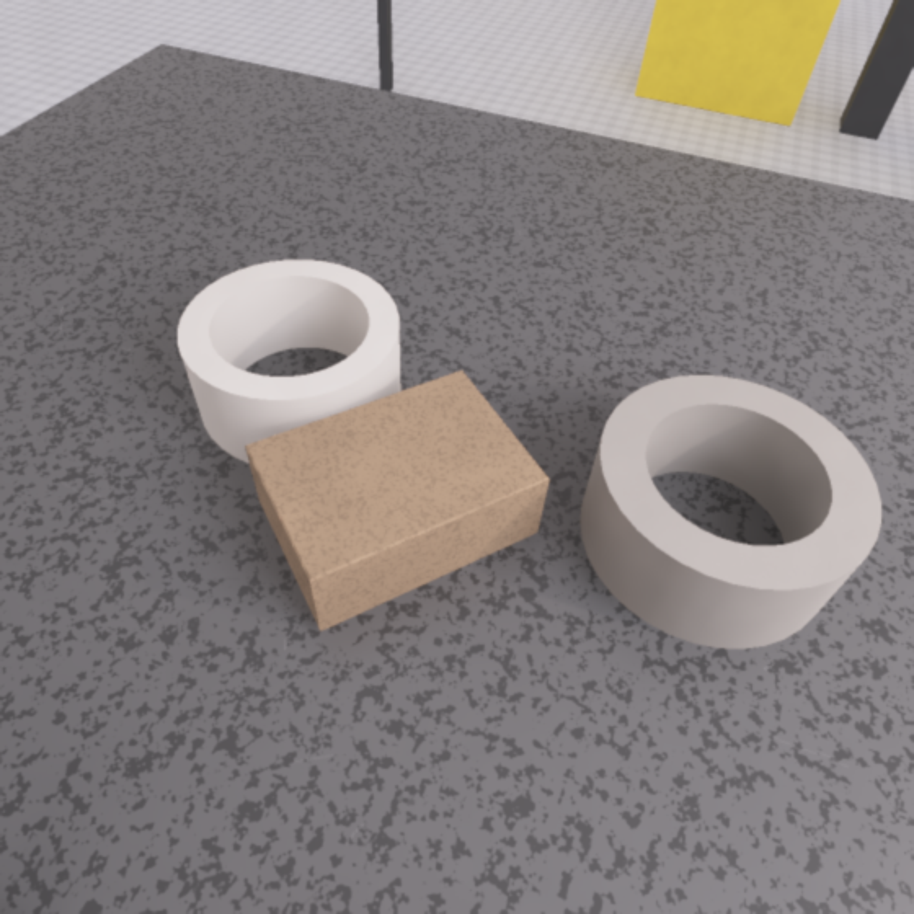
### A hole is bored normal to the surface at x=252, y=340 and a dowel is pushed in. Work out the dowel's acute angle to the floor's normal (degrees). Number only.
90

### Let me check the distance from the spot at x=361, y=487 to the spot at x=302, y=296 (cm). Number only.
13.8

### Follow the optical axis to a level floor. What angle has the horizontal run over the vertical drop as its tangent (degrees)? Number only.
41

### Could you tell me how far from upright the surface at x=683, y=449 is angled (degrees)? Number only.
0

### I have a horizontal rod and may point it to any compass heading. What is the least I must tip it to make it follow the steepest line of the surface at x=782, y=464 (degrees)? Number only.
90

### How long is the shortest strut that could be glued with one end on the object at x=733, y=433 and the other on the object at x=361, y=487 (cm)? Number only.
2.1

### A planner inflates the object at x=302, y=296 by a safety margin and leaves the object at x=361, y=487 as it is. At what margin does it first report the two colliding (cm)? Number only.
0.6

